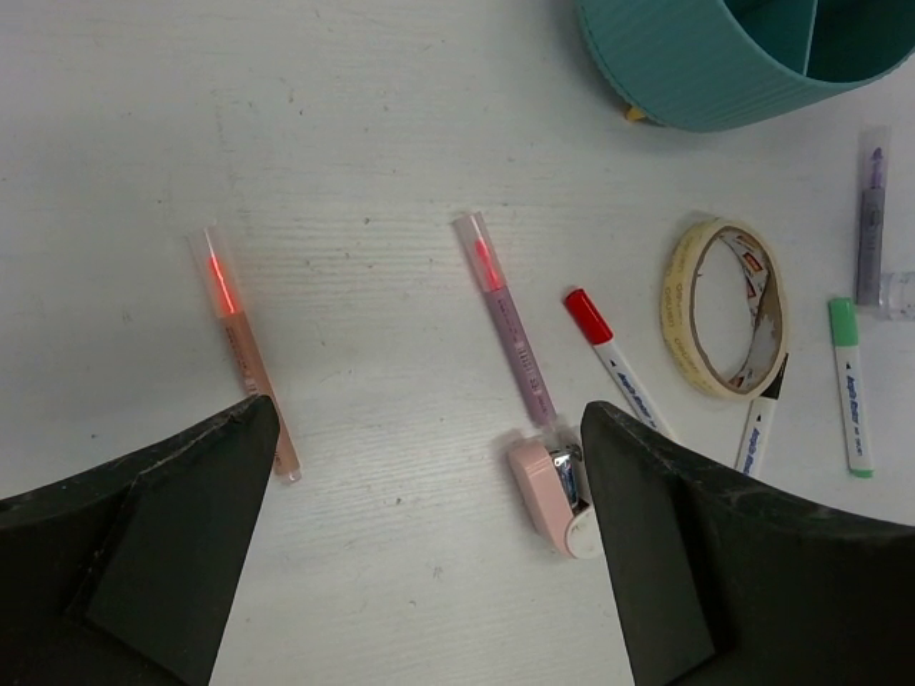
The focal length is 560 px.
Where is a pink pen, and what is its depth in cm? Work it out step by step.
Location: (472, 229)
Edge pixels: (466, 216), (550, 426)
Span in pixels = √((550 − 466)² + (426 − 216)²) = 226 px
True span ≈ 11.6 cm
Depth = focal length × true span ÷ span in pixels = 560 × 11.6 ÷ 226 = 28.7 cm
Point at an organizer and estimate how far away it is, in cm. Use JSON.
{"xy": [704, 65], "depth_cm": 23.2}
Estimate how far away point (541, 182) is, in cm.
29.2
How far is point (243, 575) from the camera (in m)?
0.260
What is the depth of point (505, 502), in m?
0.299
